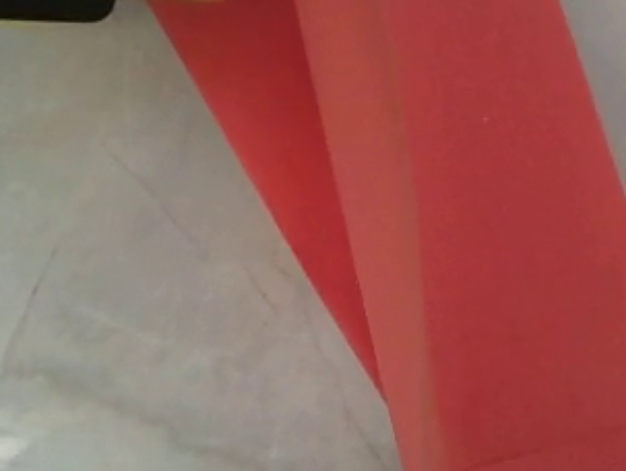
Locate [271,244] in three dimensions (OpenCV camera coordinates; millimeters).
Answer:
(-6, 2, 134)

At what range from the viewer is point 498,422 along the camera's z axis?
119 millimetres

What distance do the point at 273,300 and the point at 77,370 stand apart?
0.108ft

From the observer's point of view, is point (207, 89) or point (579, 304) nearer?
point (579, 304)

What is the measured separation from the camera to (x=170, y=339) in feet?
0.43

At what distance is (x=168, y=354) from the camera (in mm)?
131

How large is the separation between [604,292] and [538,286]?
0.01 m

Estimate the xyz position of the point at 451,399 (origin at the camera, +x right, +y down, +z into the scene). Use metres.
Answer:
(0.021, 0.025, 0.120)

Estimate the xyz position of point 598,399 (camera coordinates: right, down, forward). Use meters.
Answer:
(0.043, 0.025, 0.117)

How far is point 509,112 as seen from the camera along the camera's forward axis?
0.13 meters

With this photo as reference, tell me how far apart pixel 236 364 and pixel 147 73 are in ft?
0.18

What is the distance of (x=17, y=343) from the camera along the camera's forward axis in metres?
0.14

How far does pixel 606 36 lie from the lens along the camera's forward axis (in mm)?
134

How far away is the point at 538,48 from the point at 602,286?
41 mm

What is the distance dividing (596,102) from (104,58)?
8.5 centimetres

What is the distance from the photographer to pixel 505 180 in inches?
5.04

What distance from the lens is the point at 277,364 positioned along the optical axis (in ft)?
0.42

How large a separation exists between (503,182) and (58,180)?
7.4 centimetres

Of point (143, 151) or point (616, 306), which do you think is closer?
point (616, 306)

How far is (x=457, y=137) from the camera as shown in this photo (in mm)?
131

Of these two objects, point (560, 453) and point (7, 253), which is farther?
point (7, 253)
